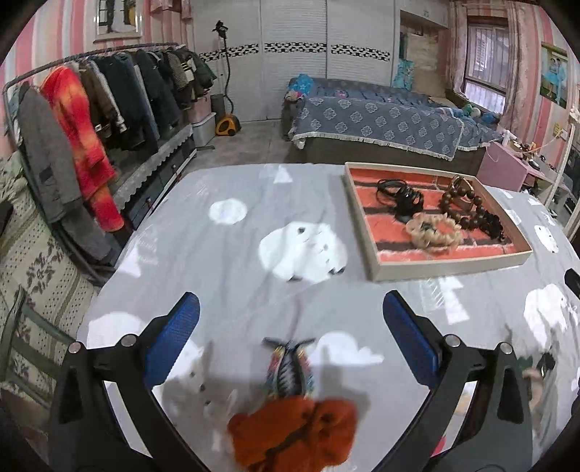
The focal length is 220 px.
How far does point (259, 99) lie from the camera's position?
296.1 centimetres

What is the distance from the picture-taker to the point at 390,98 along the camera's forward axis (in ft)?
7.389

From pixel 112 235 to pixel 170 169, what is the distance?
0.962 m

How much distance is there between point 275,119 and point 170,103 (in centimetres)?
220.2

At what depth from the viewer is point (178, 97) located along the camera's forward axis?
1534 mm

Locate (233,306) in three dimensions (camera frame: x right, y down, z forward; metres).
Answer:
(-0.060, 0.080, 0.227)

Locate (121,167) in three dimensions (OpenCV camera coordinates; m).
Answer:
(-1.329, -0.506, 1.359)

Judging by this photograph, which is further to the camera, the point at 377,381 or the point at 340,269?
the point at 340,269

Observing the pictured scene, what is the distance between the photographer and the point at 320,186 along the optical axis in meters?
0.388

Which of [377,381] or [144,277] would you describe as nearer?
[377,381]

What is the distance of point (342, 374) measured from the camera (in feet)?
0.564

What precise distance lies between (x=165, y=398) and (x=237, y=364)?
0.085 m

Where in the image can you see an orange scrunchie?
(294, 432)

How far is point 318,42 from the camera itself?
7.655ft

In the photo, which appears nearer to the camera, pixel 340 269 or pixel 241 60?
pixel 340 269

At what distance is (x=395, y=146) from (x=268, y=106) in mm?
2338

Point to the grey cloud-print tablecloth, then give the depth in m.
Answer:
(232, 261), 0.271 m

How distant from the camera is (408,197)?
321 millimetres

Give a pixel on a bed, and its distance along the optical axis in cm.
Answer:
[373, 123], 132.4 cm

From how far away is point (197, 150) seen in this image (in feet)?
8.093

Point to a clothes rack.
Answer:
[91,94]
